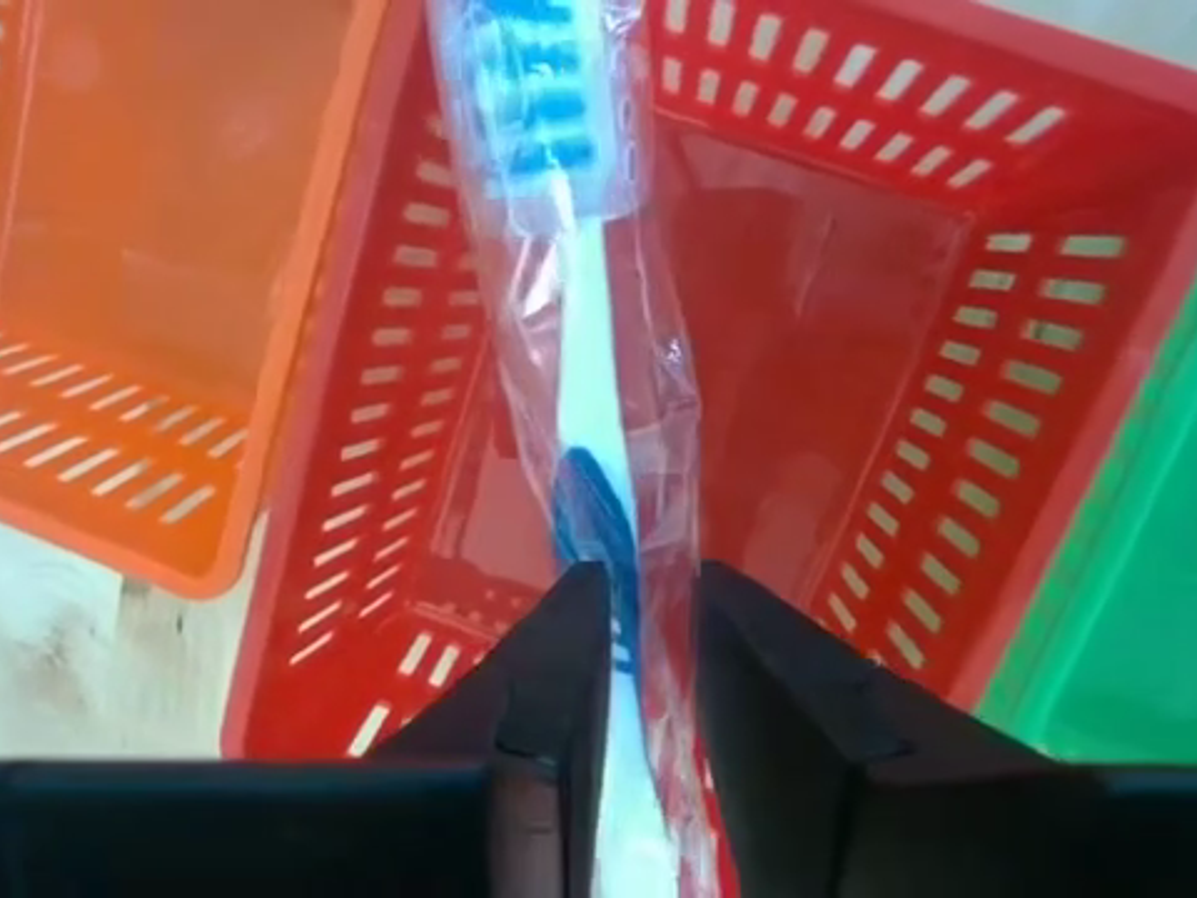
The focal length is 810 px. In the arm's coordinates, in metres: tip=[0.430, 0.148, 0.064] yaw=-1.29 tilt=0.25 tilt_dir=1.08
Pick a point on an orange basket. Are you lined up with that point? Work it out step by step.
Orange basket: at (81, 275)
Where the gripper would land: (691, 492)
Gap right in the image ~ -0.137 m
Gap up in the image ~ 0.048 m
Image right, in the arm's axes = (cos(yaw), sin(yaw)) = (cos(-1.29), sin(-1.29)) = (0.277, -0.961)
Image up, in the arm's axes = (-sin(yaw), cos(yaw)) = (0.961, 0.277)
Move = gap right * image right + gap up * image up = -0.137 * (0.277, -0.961) + 0.048 * (0.961, 0.277) = (0.008, 0.145) m
Goal = tip + move = (0.430, 0.148) + (0.008, 0.145) = (0.438, 0.293) m
Length of the move = sqrt(0.008**2 + 0.145**2) = 0.145 m
Lined up (within 0.02 m)? 0.145 >= 0.02, so no
